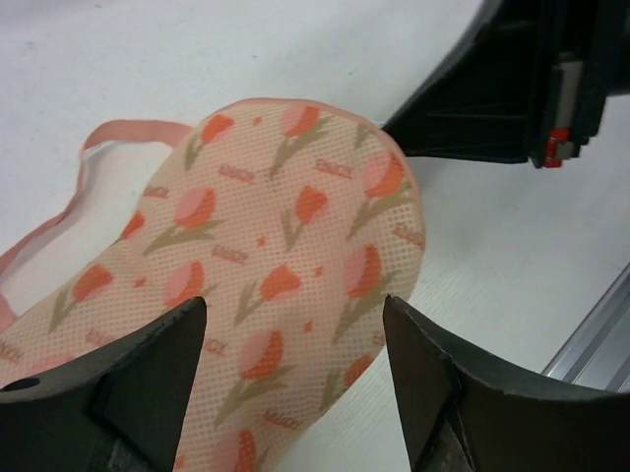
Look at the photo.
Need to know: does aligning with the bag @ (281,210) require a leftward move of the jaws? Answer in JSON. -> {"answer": true}
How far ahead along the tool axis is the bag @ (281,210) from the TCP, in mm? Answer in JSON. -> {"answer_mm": 80}
